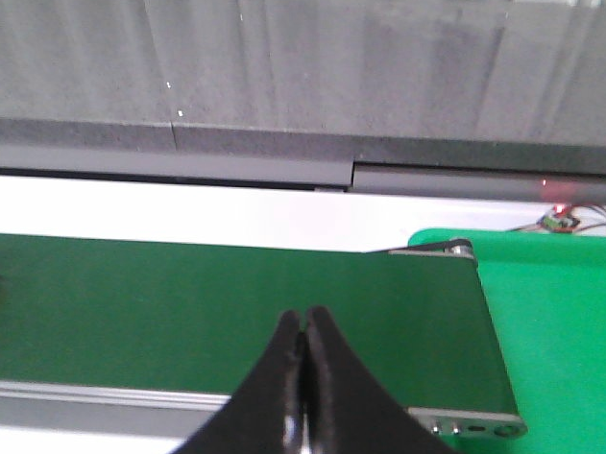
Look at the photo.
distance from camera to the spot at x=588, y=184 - 59cm
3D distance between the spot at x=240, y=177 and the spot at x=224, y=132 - 7cm
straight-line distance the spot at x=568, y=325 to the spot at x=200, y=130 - 44cm
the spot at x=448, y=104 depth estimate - 61cm
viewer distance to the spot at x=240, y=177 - 61cm
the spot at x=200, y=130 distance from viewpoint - 55cm
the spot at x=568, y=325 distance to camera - 46cm
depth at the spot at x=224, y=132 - 55cm
